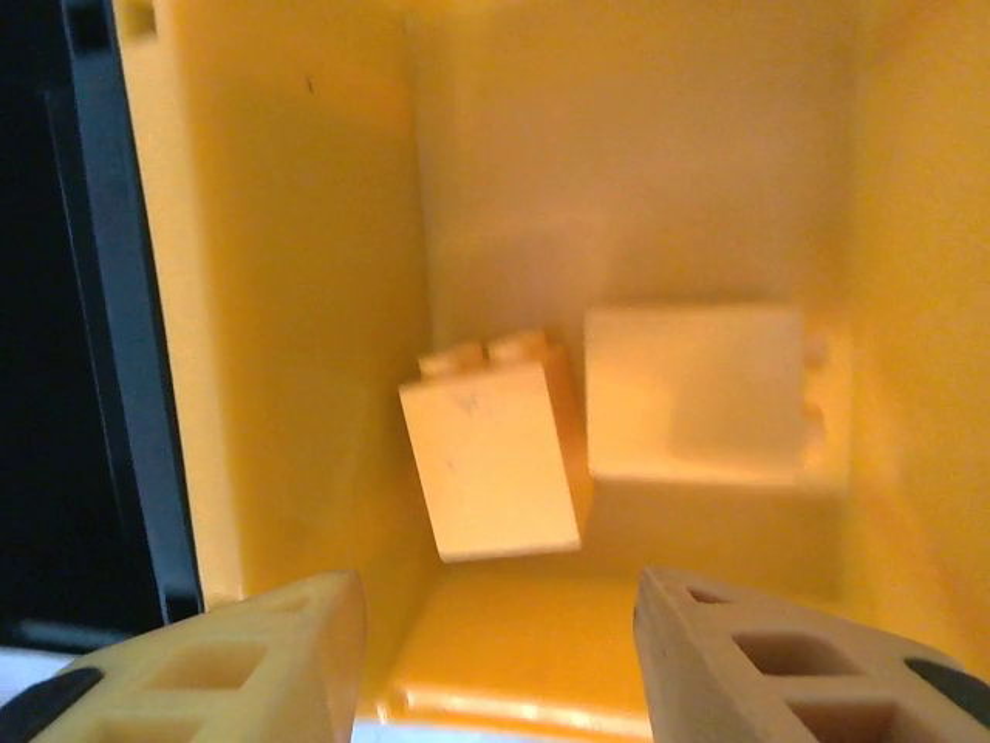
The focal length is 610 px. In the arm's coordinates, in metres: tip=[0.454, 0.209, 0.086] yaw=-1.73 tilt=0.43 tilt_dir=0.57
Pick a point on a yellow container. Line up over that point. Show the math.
Yellow container: pixel (387, 181)
Going straight down, the gripper lands at: (544, 520)
Gap right in the image ≈ -0.037 m
Gap up in the image ≈ 0.071 m
Image right, in the arm's axes = (cos(yaw), sin(yaw)) = (cos(-1.73), sin(-1.73)) = (-0.159, -0.987)
Image up, in the arm's axes = (-sin(yaw), cos(yaw)) = (0.987, -0.159)
Move = gap right · image right + gap up · image up = -0.037 · (-0.159, -0.987) + 0.071 · (0.987, -0.159) = (0.076, 0.025) m
Target = tip + move = (0.454, 0.209) + (0.076, 0.025) = (0.530, 0.234) m
Distance to move = √(0.076² + 0.025²) = 0.080 m
Lined up before the move (within 0.02 m)? 0.080 ≥ 0.02, so no
